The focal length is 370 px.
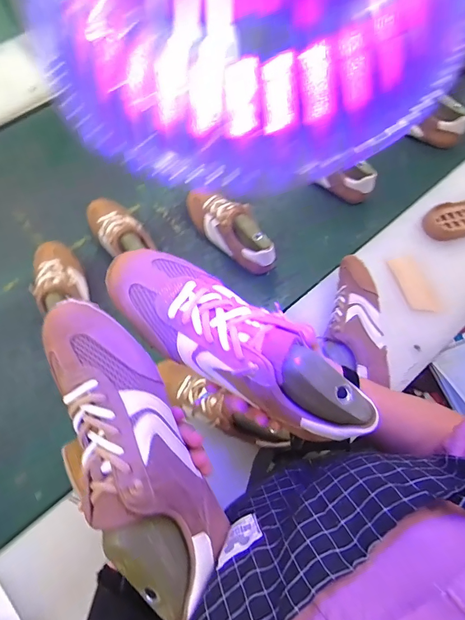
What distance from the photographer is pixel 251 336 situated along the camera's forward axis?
30.1 centimetres

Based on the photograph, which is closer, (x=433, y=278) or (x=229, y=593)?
(x=229, y=593)

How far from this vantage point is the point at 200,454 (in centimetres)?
32.9

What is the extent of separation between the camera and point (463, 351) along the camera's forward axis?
935mm

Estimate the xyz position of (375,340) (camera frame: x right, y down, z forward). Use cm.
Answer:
(23.8, 5.1, 62.3)

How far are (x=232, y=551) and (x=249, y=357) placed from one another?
0.157 metres

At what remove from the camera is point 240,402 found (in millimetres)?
341

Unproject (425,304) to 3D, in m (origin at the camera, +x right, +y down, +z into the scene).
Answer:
(0.381, -0.011, 0.736)

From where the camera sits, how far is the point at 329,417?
320 mm

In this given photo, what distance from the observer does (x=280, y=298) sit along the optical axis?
2.553ft

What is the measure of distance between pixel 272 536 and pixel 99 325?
0.220 m

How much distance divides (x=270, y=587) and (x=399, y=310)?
0.589 metres

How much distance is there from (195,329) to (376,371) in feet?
1.340

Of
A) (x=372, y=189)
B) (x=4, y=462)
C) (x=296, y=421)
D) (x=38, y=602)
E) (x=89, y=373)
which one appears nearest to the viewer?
(x=89, y=373)

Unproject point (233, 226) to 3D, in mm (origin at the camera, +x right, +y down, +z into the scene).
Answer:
(2, -174, 772)

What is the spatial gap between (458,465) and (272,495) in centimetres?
17.2

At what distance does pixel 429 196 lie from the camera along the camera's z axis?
1124 mm

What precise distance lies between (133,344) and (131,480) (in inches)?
4.09

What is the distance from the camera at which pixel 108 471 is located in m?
0.274

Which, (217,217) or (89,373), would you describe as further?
(217,217)

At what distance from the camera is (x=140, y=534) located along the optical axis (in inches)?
10.56

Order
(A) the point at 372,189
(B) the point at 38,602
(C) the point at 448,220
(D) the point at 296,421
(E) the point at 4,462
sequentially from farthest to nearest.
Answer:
(A) the point at 372,189 → (C) the point at 448,220 → (E) the point at 4,462 → (B) the point at 38,602 → (D) the point at 296,421

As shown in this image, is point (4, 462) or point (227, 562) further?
point (4, 462)
